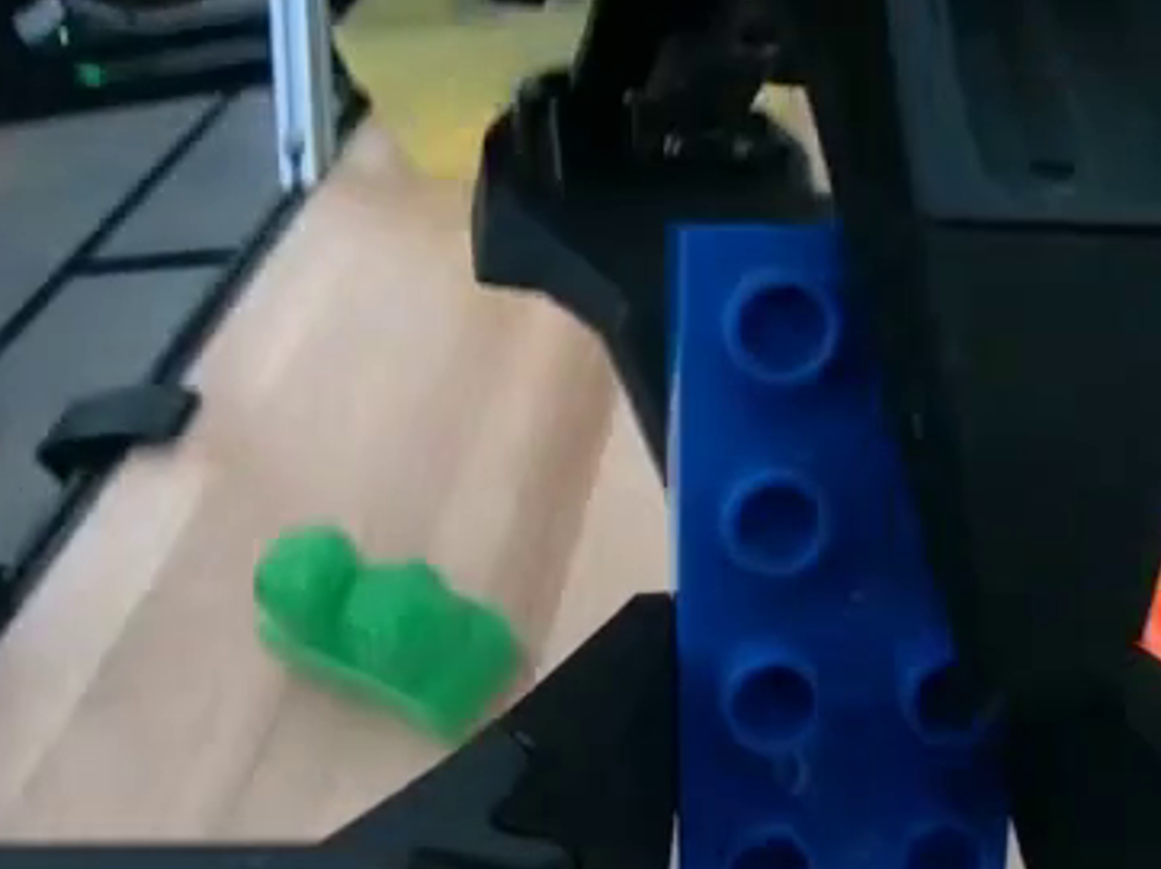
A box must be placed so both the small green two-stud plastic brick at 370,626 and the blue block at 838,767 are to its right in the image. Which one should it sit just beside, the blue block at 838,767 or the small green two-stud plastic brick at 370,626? The small green two-stud plastic brick
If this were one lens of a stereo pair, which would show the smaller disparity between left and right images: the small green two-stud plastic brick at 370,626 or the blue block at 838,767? The small green two-stud plastic brick
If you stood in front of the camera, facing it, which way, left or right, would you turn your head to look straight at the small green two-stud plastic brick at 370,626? Right
